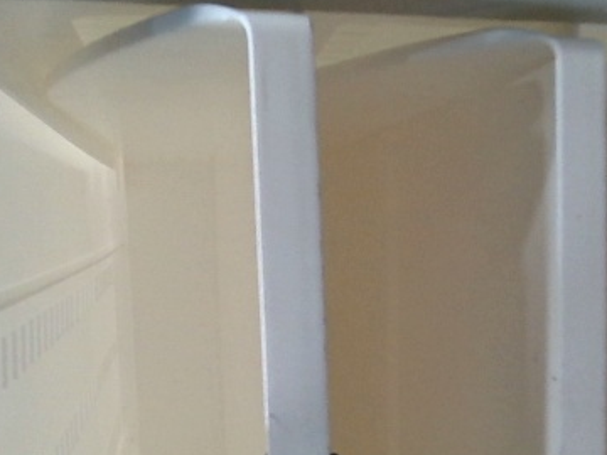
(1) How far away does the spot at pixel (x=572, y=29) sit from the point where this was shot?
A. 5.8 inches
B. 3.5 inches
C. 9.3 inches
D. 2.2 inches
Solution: A
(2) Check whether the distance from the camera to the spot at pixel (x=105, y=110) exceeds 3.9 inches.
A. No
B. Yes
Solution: B
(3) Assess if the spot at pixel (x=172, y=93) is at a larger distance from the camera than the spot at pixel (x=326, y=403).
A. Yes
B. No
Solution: A
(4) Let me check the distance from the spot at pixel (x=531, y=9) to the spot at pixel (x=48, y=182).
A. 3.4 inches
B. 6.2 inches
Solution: B
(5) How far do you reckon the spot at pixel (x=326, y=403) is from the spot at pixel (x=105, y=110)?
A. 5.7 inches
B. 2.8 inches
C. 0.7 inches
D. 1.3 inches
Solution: A
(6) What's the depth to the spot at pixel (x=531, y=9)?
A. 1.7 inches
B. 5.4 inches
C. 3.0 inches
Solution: B
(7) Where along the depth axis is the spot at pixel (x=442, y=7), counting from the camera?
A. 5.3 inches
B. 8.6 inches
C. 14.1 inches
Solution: A
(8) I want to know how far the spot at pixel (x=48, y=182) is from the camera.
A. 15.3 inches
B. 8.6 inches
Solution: B
